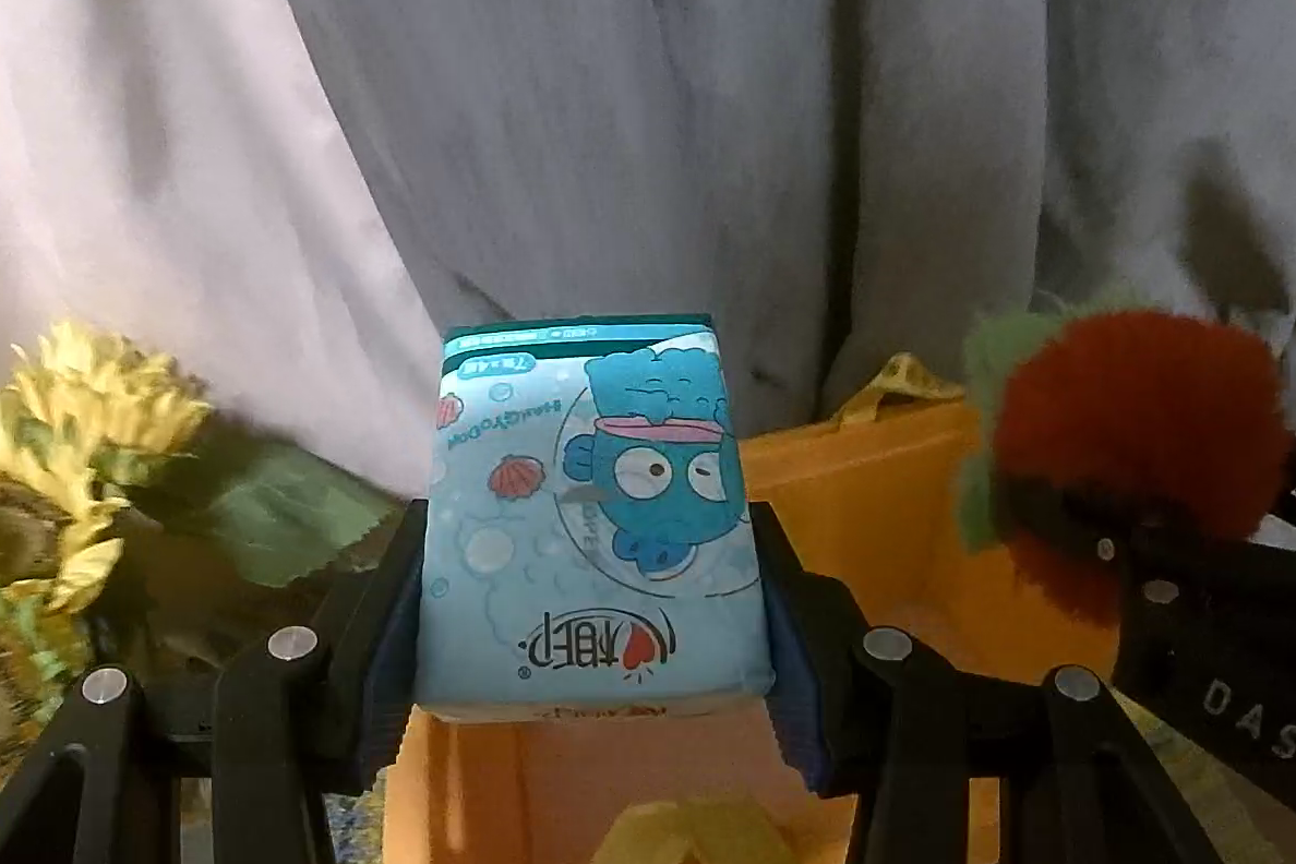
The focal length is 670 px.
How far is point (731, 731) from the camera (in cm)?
29.6
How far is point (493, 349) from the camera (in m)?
0.12
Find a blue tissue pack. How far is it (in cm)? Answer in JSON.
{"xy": [587, 576], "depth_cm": 9.3}
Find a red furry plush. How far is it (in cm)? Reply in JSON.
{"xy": [1151, 409], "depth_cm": 9.6}
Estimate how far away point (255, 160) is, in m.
0.28
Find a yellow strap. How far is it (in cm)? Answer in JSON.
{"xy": [733, 837], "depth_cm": 12.3}
